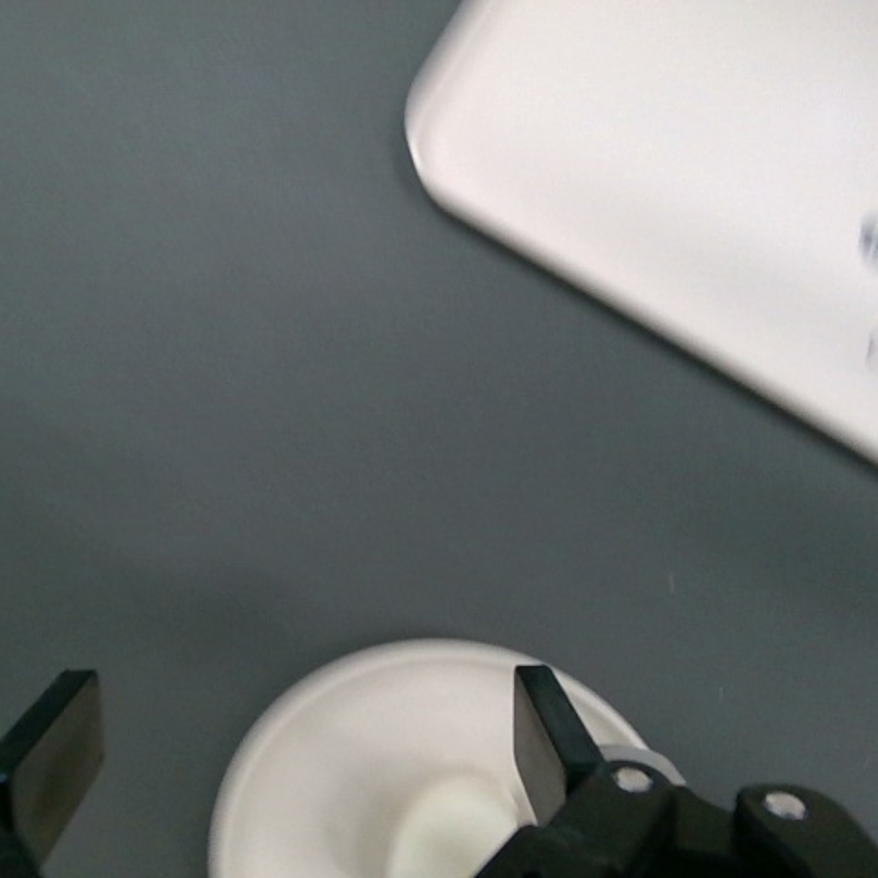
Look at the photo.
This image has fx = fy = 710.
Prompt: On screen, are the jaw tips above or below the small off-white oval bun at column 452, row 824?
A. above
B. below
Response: A. above

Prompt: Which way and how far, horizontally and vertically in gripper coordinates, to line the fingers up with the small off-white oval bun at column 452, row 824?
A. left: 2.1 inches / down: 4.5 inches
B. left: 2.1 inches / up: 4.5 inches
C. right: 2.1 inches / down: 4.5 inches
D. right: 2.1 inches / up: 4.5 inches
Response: C. right: 2.1 inches / down: 4.5 inches

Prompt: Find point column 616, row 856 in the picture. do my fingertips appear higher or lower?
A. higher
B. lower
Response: A. higher

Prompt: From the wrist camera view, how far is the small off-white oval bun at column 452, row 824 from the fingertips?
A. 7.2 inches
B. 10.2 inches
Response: A. 7.2 inches

